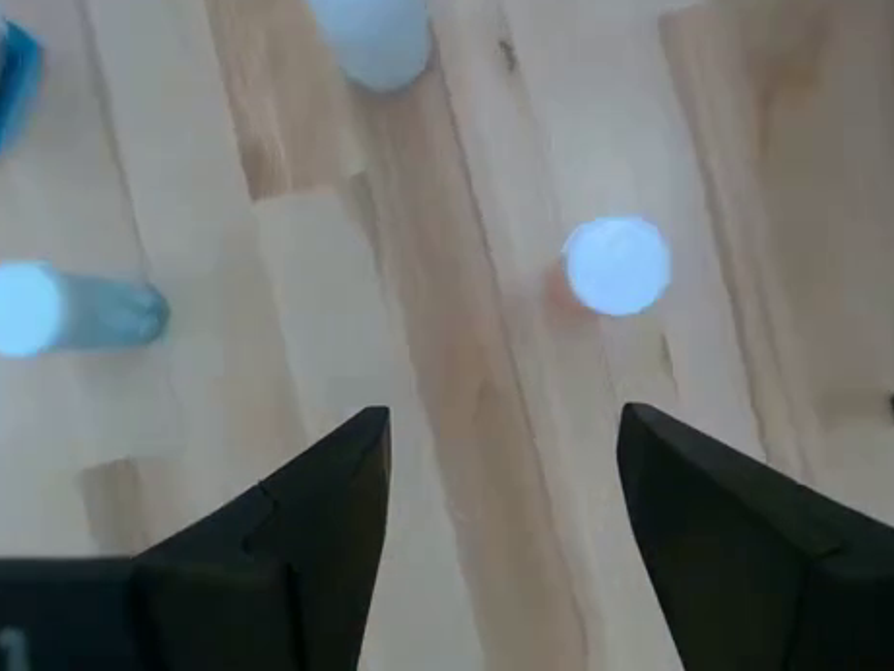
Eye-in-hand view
If the robot picked up the pale round cap at (619, 270), would it need to carry it left or right to reach the white bottle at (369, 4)?
Answer:
left
Does a 10 cm forward stroke of the gripper carry the fingertips past the pale round cap at (619, 270)? True or false?
Answer:
true
Does the gripper undershoot the white bottle with its fingertips when it advances 20 cm in its pointing direction? True or false?
Answer:
false
